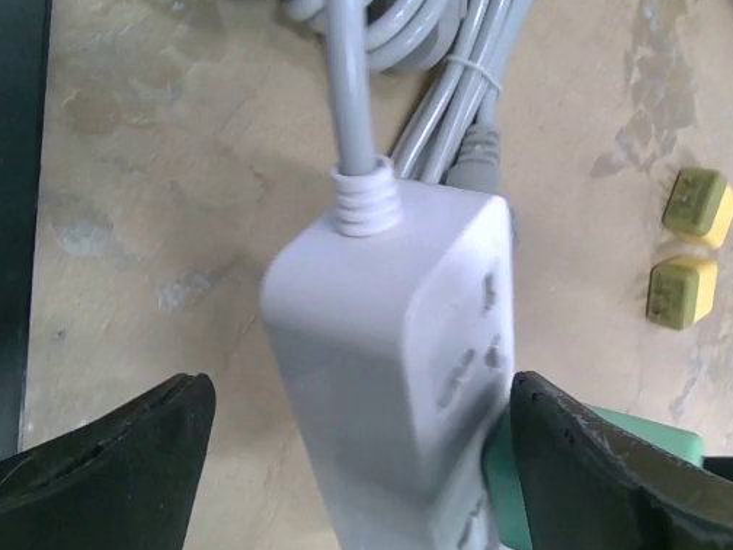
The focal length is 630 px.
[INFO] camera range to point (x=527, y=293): 33 cm.
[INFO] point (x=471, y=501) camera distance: 15 cm.
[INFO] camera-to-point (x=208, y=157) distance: 21 cm.
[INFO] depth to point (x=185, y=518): 13 cm.
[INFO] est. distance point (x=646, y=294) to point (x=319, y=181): 28 cm.
